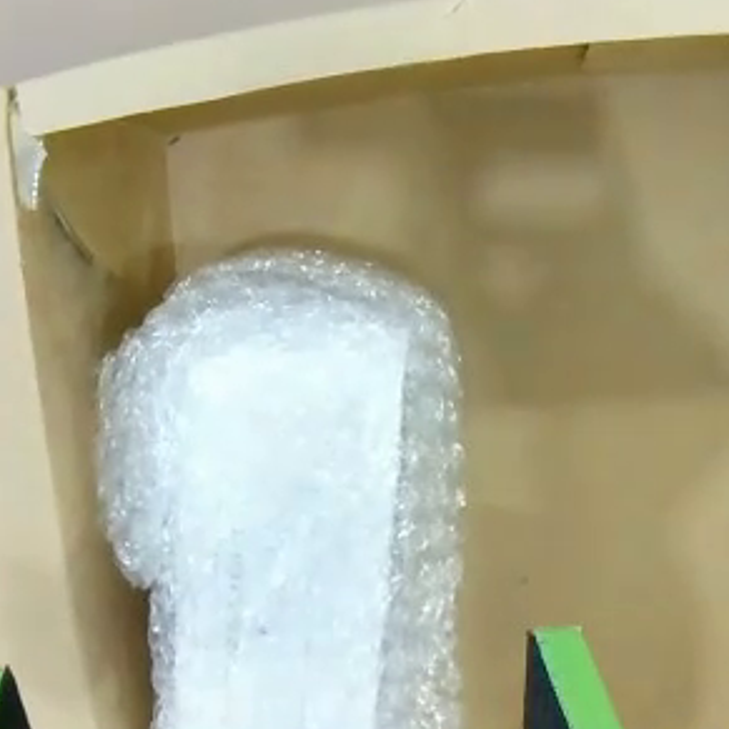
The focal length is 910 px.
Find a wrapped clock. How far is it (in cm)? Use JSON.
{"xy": [291, 527], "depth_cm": 18.0}
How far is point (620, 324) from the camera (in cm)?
23.4
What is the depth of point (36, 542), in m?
0.192
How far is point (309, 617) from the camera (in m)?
0.183
